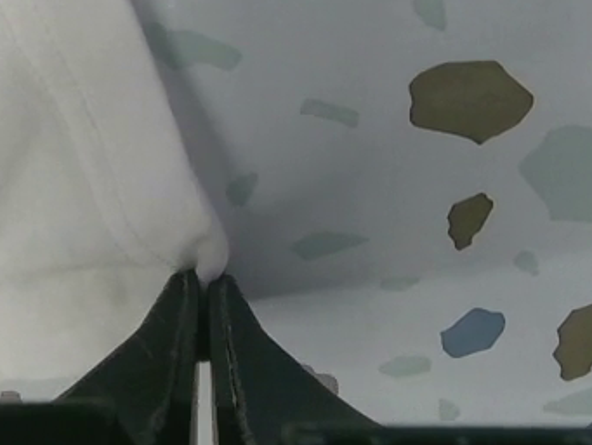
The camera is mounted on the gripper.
### Estimate how far from the lens the spot at pixel x=216, y=33 is. [metres]
roughly 0.117 metres

### The spot at pixel x=360, y=28 and the spot at pixel x=25, y=259: which one is nearer to the camera?
the spot at pixel x=360, y=28

### distance from camera to the spot at pixel x=148, y=336? [metres]
roughly 0.104 metres

### Please report the distance between the lens and the spot at pixel x=396, y=416. [metres]
roughly 0.175 metres

### Give me the depth of the spot at pixel x=125, y=47. [metres]
roughly 0.116 metres

### Guess how far the spot at pixel x=528, y=376 is from the lens. [metres]
roughly 0.166 metres

